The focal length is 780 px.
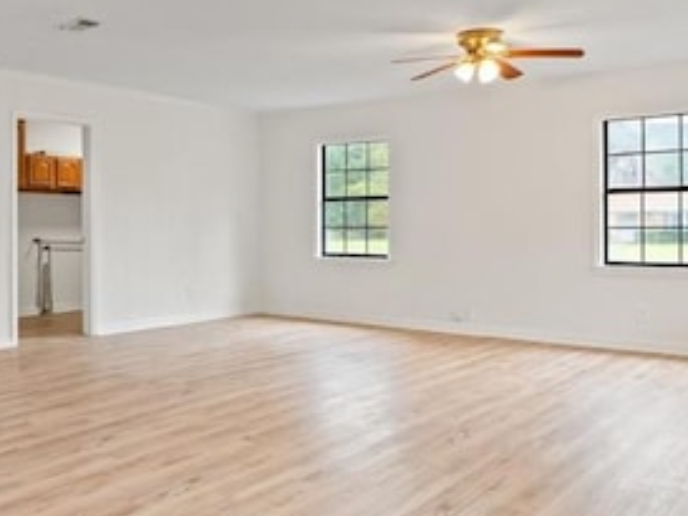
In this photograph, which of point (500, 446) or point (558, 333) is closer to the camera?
point (500, 446)

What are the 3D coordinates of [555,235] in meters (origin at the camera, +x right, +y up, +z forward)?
(1.88, 0.22, 7.72)

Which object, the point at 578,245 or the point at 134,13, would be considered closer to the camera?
the point at 134,13

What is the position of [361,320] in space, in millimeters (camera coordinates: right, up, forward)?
(146, -692, 8855)

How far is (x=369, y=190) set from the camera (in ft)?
29.2

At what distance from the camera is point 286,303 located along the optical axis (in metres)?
9.45

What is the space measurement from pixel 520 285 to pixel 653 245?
3.87ft

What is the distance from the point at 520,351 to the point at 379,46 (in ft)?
9.62

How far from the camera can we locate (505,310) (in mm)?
8030

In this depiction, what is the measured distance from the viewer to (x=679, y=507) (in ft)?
11.1

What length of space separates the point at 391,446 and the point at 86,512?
5.35 feet

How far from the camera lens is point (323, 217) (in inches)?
364

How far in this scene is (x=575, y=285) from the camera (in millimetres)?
7656

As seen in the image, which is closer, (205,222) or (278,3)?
(278,3)

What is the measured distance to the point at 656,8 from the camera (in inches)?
211

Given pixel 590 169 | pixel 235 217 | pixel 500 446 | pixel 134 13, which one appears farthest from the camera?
pixel 235 217

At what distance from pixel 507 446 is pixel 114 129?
16.8 ft

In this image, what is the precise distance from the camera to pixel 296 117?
9.23 meters

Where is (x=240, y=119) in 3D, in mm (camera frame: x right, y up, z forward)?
(-1260, 1666, 9258)

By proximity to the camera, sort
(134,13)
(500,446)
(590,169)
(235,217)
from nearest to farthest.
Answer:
(500,446)
(134,13)
(590,169)
(235,217)

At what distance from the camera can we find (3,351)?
6323mm

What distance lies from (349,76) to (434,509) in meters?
4.88

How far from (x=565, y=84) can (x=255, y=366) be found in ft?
12.8
